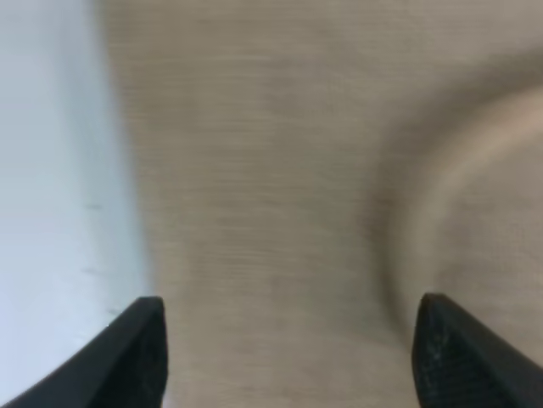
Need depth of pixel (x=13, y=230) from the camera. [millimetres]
approx. 258 millimeters
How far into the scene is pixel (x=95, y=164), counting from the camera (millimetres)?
approx. 243 millimeters
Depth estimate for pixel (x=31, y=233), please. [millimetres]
approx. 258 millimeters
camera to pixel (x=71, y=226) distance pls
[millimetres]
approx. 254 millimeters
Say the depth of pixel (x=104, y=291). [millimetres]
approx. 262 millimeters
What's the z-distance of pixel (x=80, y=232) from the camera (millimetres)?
approx. 255 millimeters
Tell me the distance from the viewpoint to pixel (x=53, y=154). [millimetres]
approx. 243 millimeters
